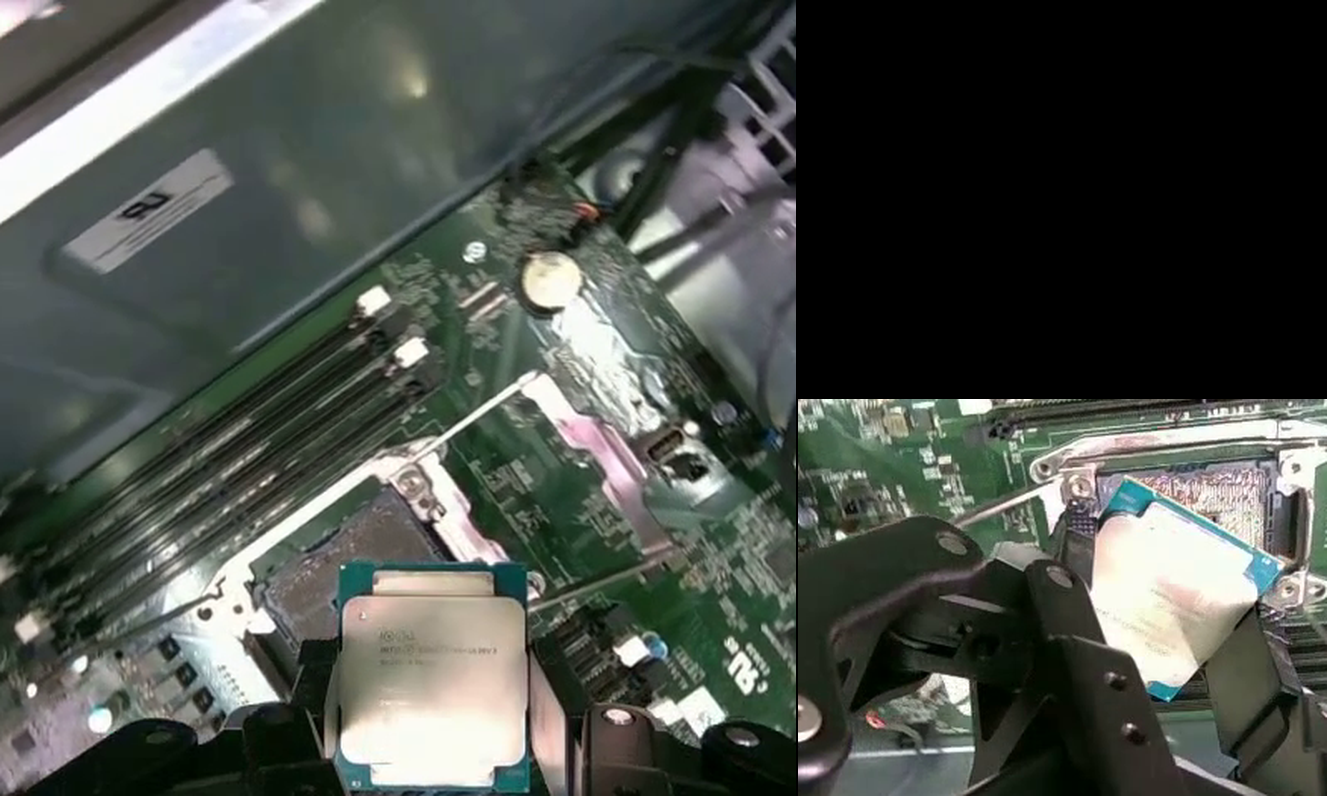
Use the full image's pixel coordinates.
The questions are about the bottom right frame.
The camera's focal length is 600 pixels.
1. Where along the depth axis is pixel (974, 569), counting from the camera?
Roughly 10.5 centimeters.
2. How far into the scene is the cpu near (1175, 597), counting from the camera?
Roughly 14.6 centimeters.
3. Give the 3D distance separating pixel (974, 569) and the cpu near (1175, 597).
Roughly 5.9 centimeters.
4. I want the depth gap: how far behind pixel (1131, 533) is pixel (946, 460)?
Roughly 6.9 centimeters.
